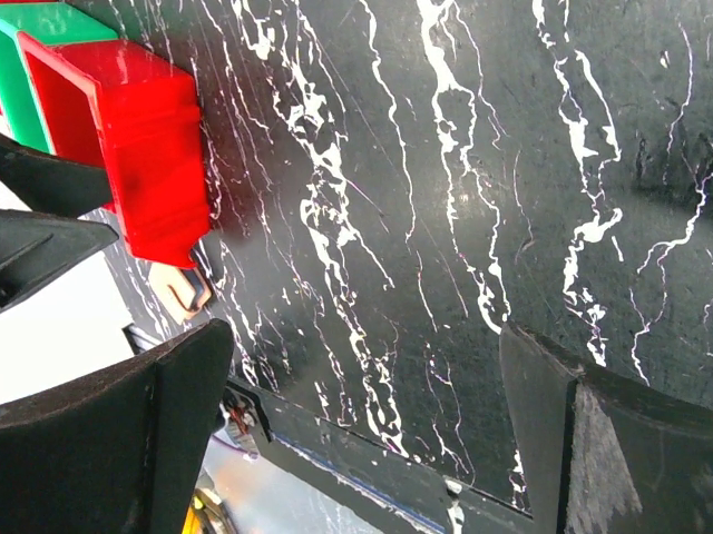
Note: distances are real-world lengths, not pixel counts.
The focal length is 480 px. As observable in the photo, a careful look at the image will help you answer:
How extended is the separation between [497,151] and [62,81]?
364 mm

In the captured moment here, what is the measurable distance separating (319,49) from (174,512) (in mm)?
240

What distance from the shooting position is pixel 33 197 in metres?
0.377

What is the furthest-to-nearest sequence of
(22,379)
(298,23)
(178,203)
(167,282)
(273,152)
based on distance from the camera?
(22,379)
(167,282)
(178,203)
(273,152)
(298,23)

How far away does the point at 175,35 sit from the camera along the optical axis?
370 mm

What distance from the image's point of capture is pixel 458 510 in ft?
1.197

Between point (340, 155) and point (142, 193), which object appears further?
point (142, 193)

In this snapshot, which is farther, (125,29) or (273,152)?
(125,29)

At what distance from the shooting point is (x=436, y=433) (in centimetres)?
34.1

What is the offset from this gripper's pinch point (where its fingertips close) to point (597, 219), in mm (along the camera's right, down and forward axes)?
(99, -39, 47)

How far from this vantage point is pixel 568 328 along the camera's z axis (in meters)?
0.228

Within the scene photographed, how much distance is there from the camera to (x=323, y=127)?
0.295m

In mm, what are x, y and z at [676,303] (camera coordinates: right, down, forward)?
(130, 15, 186)

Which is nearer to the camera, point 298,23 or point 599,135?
point 599,135

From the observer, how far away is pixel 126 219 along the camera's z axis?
0.392 metres

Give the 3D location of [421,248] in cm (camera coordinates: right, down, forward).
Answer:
(3.8, -1.1, 27.7)

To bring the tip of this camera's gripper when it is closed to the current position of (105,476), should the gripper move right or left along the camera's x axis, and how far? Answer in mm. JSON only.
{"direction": "left", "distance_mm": 44}

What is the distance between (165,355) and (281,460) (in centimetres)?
53.1

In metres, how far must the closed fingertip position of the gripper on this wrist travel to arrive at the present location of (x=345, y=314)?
0.212

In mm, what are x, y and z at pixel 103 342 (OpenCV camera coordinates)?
(-425, 127, 835)

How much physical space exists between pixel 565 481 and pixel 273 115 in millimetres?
290

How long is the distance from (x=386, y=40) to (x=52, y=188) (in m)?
0.285

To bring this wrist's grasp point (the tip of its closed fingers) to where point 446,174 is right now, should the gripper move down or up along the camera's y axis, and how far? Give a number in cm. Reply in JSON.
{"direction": "up", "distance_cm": 6.6}

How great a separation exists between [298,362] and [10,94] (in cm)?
38.1

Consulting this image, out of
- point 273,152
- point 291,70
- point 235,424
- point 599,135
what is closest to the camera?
point 599,135

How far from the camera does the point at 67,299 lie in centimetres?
78.8

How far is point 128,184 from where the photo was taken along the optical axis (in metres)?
0.379
